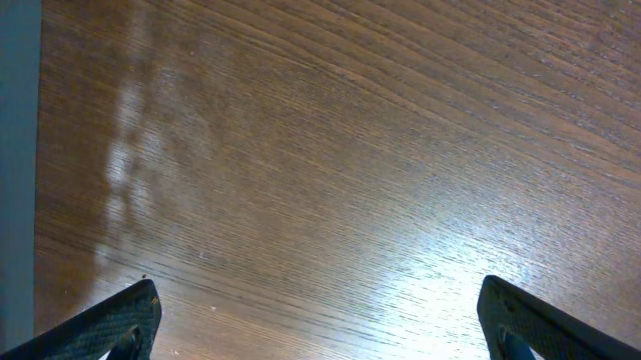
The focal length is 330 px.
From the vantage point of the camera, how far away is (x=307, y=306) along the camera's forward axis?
0.219 meters

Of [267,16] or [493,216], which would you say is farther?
[493,216]

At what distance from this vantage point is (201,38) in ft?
0.503

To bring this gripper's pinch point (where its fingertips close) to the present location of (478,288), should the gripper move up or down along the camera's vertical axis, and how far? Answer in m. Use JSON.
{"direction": "down", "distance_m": 0.033}

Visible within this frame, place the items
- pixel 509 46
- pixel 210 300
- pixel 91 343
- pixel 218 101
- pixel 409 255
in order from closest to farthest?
pixel 91 343 → pixel 509 46 → pixel 218 101 → pixel 409 255 → pixel 210 300

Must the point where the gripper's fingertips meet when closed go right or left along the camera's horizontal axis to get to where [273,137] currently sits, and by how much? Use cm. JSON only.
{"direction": "left", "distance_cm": 2.4}

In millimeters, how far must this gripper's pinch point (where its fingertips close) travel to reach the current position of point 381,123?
97

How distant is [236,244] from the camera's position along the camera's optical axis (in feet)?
0.665

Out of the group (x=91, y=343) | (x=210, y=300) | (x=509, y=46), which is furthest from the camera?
(x=210, y=300)

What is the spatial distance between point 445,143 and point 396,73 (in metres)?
0.043

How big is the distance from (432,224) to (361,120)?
0.073m

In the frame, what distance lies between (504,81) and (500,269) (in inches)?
4.36

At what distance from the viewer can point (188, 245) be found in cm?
20.6

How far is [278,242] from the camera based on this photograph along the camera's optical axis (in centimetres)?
19.9

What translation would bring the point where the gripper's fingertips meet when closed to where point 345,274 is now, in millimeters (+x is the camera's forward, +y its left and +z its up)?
(109, -16, -25)

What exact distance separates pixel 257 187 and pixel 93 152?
0.316 ft

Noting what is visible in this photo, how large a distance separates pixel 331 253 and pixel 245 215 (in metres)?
0.056

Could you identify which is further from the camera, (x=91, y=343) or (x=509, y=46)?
(x=509, y=46)

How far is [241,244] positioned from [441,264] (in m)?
0.122

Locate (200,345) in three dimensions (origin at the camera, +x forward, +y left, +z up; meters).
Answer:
(0.246, 0.092, -0.126)

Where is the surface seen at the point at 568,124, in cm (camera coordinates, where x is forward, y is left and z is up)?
(15.5, -11.9, 2.7)

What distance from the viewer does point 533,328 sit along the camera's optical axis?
0.072 metres

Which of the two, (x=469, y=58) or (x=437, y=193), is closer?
(x=469, y=58)

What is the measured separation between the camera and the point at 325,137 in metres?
0.168

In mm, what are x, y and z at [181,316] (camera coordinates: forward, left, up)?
(235, 101, -99)

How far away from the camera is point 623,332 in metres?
0.205

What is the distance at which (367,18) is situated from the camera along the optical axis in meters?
0.144
